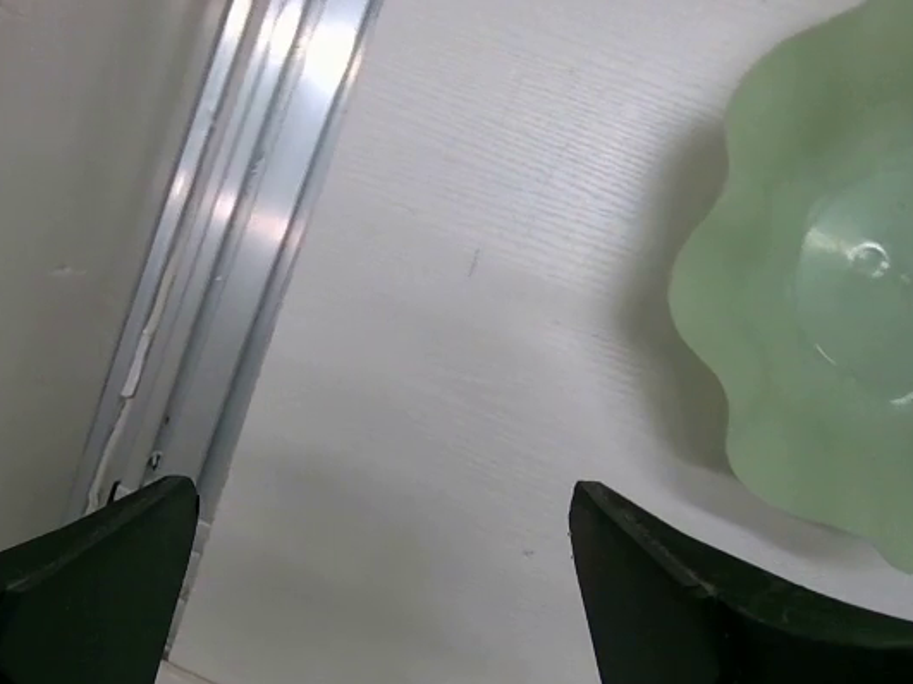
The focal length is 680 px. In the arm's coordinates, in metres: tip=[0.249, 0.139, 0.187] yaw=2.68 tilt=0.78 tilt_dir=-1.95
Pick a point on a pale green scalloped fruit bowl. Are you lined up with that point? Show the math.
Pale green scalloped fruit bowl: pixel (819, 293)
Going straight down, the gripper lands at: (428, 415)
Error right in the picture ≈ 0.171 m
Error up in the picture ≈ 0.055 m
Picture right, in the arm's axes = (cos(yaw), sin(yaw)) = (cos(2.68), sin(2.68)) = (-0.895, 0.445)
Picture up, in the arm's axes = (-sin(yaw), cos(yaw)) = (-0.445, -0.895)
Move = error right · picture right + error up · picture up = 0.171 · (-0.895, 0.445) + 0.055 · (-0.445, -0.895) = (-0.178, 0.027) m
Target = tip + move = (0.249, 0.139) + (-0.178, 0.027) = (0.071, 0.166) m
Distance to move = √((-0.178)² + 0.027²) = 0.180 m
Lined up (within 0.02 m)? 0.180 ≥ 0.02, so no
